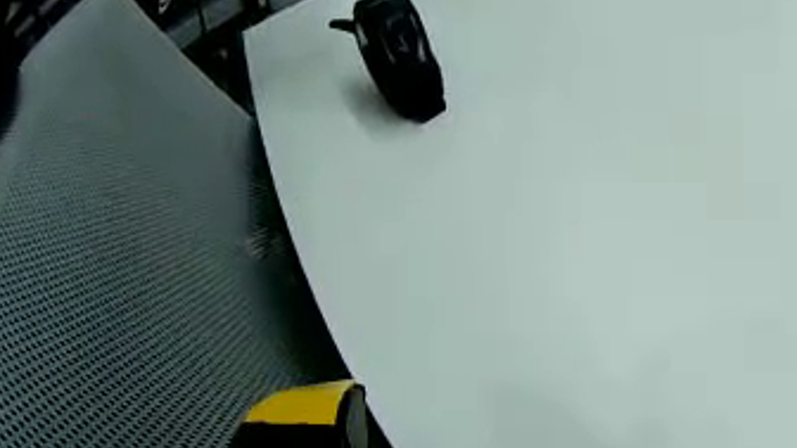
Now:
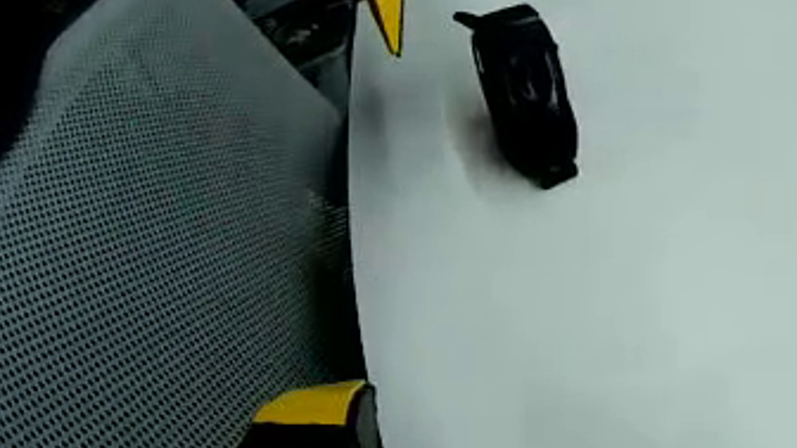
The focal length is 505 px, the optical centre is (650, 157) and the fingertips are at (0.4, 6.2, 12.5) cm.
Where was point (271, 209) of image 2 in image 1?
[217, 213]
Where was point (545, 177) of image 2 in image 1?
[422, 115]
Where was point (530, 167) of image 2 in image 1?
[409, 108]
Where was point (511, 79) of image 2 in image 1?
[387, 40]
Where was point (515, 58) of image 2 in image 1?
[390, 20]
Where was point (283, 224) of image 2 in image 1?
[229, 226]
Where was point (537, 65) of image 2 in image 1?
[406, 25]
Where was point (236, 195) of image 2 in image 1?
[185, 203]
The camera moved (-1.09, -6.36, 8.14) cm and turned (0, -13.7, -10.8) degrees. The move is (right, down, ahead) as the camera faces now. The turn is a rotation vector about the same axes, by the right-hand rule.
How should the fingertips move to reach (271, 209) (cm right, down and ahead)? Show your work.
Match in image 1: (217, 213)
Lens distortion: too large to triangulate
Depth ≈ 23.7 cm
Right of the camera ≈ -22.5 cm
Down from the camera ≈ 3.1 cm
Offset = (right, down, depth) - fingertips = (-22.5, 3.1, 23.7) - (0.4, 6.2, 12.5) = (-22.9, -3.1, 11.2) cm
Is that point where the fingertips would close? no
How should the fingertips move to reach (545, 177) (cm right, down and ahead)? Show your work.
Match in image 1: (422, 115)
Lens distortion: too large to triangulate
Depth ≈ 28.9 cm
Right of the camera = (x - centre x) * depth / focal length = (545 - 650) * 28.9 / 505 = -6.0 cm
Down from the camera = (y - centre y) * depth / focal length = (177 - 157) * 28.9 / 505 = 1.1 cm
Offset = (right, down, depth) - fingertips = (-6.0, 1.1, 28.9) - (0.4, 6.2, 12.5) = (-6.4, -5.1, 16.4) cm
Is that point where the fingertips would close? no
